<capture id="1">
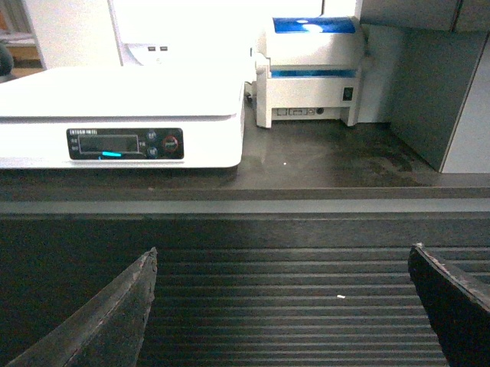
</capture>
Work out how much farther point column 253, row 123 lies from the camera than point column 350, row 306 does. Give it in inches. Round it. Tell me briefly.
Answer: Around 4 inches deeper.
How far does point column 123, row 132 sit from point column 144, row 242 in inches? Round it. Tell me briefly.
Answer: It's about 5 inches.
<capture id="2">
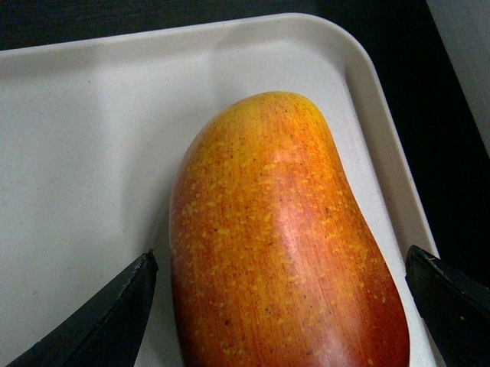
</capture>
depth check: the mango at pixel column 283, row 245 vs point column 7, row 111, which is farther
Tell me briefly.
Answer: point column 7, row 111
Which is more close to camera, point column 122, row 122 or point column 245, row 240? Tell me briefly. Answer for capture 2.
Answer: Should be point column 245, row 240.
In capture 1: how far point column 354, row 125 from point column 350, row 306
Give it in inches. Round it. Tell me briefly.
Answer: The distance is about 12 inches.
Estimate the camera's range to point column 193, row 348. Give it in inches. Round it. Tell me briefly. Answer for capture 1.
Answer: Close to 18 inches.
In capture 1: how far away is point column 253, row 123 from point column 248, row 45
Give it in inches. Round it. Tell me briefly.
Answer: I'd say 8 inches.
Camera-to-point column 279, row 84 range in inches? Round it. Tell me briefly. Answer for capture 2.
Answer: It's about 6 inches away.
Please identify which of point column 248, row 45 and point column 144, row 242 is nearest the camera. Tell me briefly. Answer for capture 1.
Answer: Point column 144, row 242.
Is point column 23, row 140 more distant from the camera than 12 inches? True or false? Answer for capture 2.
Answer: False.
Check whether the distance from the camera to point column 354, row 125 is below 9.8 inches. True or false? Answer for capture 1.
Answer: False.
